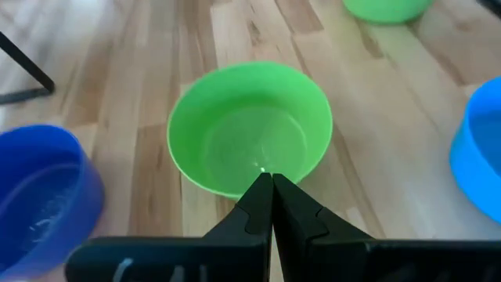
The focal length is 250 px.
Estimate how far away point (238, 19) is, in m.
0.319
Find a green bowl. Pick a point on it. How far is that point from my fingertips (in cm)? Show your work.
Where the fingertips would meet: pixel (275, 189), depth: about 11.0 cm
Green bowl: pixel (250, 128), depth: about 22.3 cm
Ahead = object depth - fingertip depth = 22.3 - 11.0 = 11.3 cm
Right of the fingertips: about -1.1 cm
Down from the fingertips: about -3.3 cm
Total distance = sqrt(ahead^2 + right^2 + down^2) = sqrt(11.3^2 + (-1.1)^2 + (-3.3)^2) = 11.8 cm
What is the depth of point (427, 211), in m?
0.175
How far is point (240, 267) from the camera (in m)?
0.036
